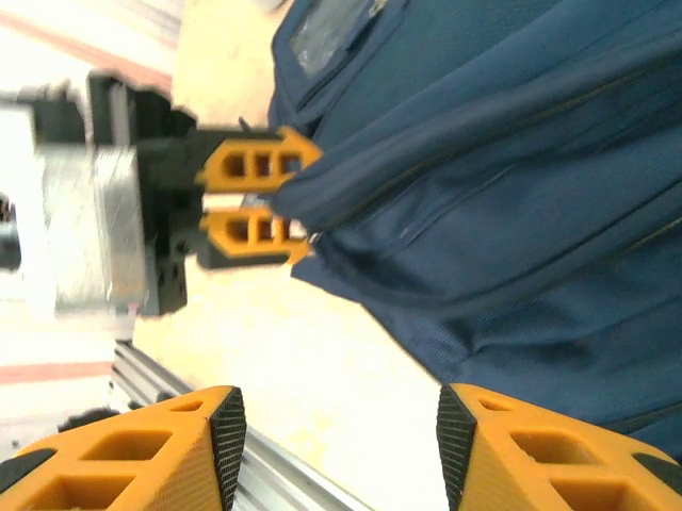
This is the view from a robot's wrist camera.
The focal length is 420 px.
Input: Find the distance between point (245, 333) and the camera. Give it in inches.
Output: ~18.5 in
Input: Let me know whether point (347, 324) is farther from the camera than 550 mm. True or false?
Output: False
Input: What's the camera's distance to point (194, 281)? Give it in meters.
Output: ~0.568 m
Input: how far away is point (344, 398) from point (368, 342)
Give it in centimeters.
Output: ~5.4 cm
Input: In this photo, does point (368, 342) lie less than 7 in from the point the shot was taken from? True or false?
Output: False
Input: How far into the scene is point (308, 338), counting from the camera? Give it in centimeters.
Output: ~39.6 cm
